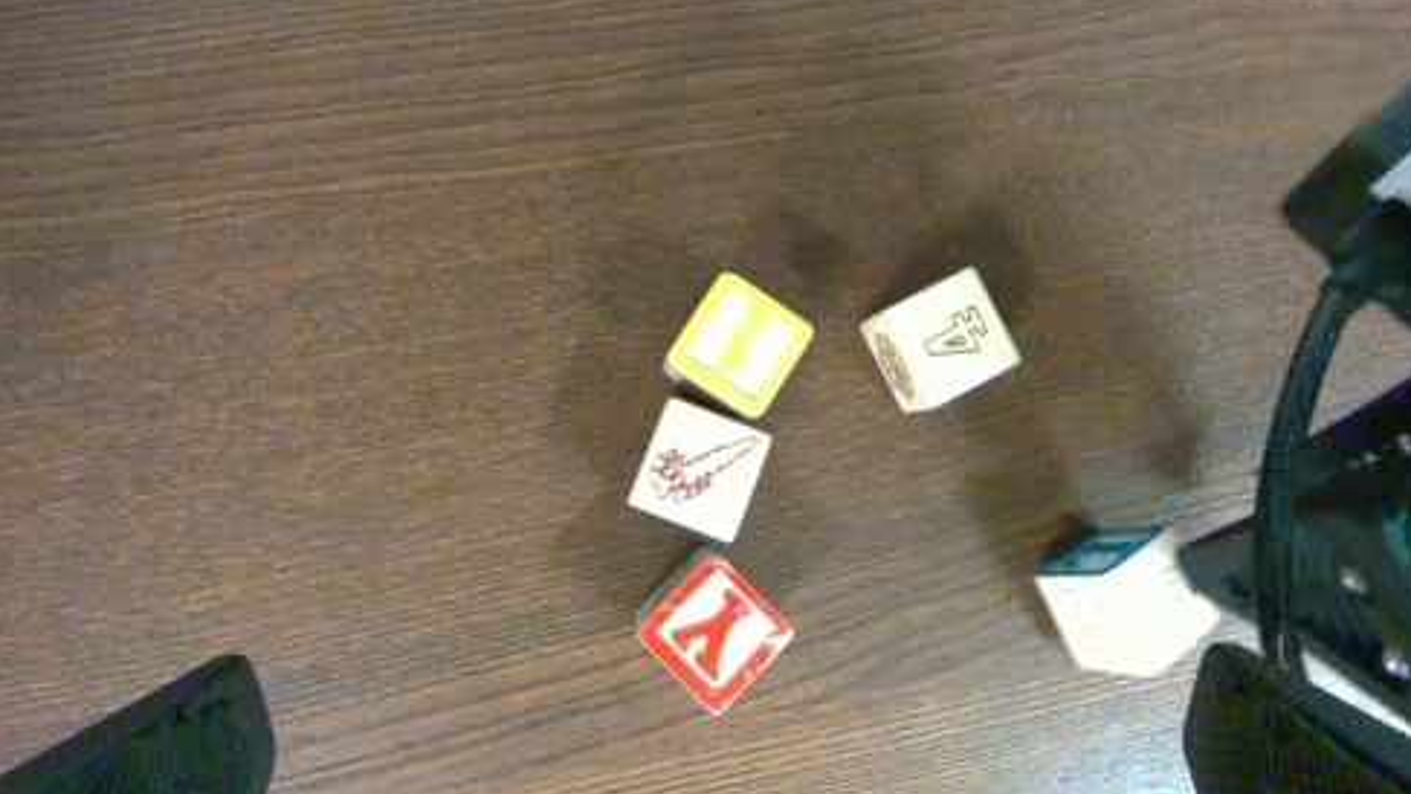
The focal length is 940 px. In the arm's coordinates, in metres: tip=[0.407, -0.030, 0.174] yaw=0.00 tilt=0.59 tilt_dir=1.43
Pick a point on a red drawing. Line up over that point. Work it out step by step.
Red drawing: at (699, 467)
Spot straight below the gripper: (677, 568)
Offset right in the picture ≈ 0.005 m
Offset up in the picture ≈ 0.027 m
Picture right, in the arm's axes = (cos(yaw), sin(yaw)) = (cos(0.00), sin(0.00)) = (1.000, 0.000)
Picture up, in the arm's axes = (-sin(yaw), cos(yaw)) = (0.000, 1.000)
Move = offset right × picture right + offset up × picture up = 0.005 × (1.000, 0.000) + 0.027 × (0.000, 1.000) = (0.005, 0.027) m
Target = tip + move = (0.407, -0.030) + (0.005, 0.027) = (0.412, -0.003) m
Distance to move = √(0.005² + 0.027²) = 0.027 m
Lined up before moving (within 0.02 m)? 0.027 ≥ 0.02, so no
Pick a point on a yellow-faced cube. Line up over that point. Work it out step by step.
Yellow-faced cube: at (740, 340)
Spot straight below the gripper: (677, 568)
Offset right in the picture ≈ 0.015 m
Offset up in the picture ≈ 0.061 m
Picture right, in the arm's axes = (cos(yaw), sin(yaw)) = (cos(0.00), sin(0.00)) = (1.000, 0.000)
Picture up, in the arm's axes = (-sin(yaw), cos(yaw)) = (0.000, 1.000)
Move = offset right × picture right + offset up × picture up = 0.015 × (1.000, 0.000) + 0.061 × (0.000, 1.000) = (0.015, 0.061) m
Target = tip + move = (0.407, -0.030) + (0.015, 0.061) = (0.422, 0.031) m
Distance to move = √(0.015² + 0.061²) = 0.063 m
Lined up before moving (within 0.02 m)? 0.063 ≥ 0.02, so no
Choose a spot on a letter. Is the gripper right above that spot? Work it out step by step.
Letter: at (937, 340)
Spot straight below the gripper: (677, 568)
Offset right in the picture ≈ 0.070 m
Offset up in the picture ≈ 0.063 m
Picture right, in the arm's axes = (cos(yaw), sin(yaw)) = (cos(0.00), sin(0.00)) = (1.000, 0.000)
Picture up, in the arm's axes = (-sin(yaw), cos(yaw)) = (0.000, 1.000)
Move = offset right × picture right + offset up × picture up = 0.070 × (1.000, 0.000) + 0.063 × (0.000, 1.000) = (0.070, 0.063) m
Target = tip + move = (0.407, -0.030) + (0.070, 0.063) = (0.477, 0.033) m
Distance to move = √(0.070² + 0.063²) = 0.094 m
Lined up (within 0.02 m)? 0.094 ≥ 0.02, so no
